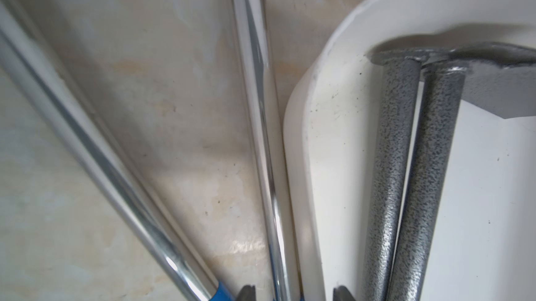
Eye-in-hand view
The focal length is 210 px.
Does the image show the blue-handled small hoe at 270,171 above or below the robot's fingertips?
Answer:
above
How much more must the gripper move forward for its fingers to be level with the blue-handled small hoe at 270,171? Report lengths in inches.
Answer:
2.3 inches
